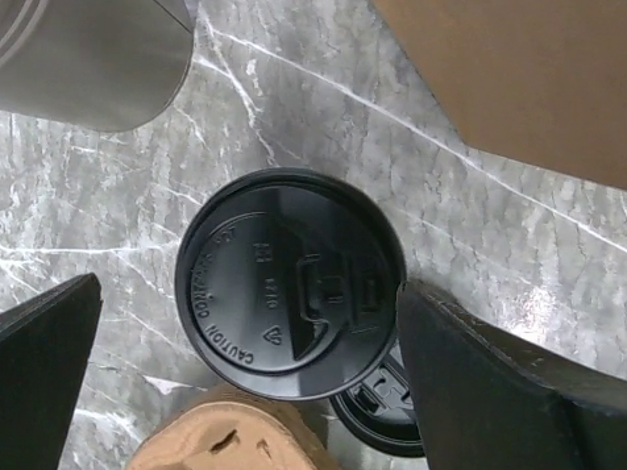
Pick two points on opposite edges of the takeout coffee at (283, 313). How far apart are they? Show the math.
Actual size: about 8.5 cm
Edges: (270, 398), (307, 170)
Apparent size = sqrt((307 - 270)^2 + (398 - 170)^2) = 231 px
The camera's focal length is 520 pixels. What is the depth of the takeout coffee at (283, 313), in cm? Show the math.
Distance from the camera = focal length * actual size / apparent size = 520 * 8.5 / 231 = 19.1 cm
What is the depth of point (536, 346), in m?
0.097
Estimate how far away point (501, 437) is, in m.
0.083
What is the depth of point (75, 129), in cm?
32.5
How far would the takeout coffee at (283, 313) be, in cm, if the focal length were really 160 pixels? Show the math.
Distance from the camera = focal length * actual size / apparent size = 160 * 8.5 / 231 = 5.9 cm
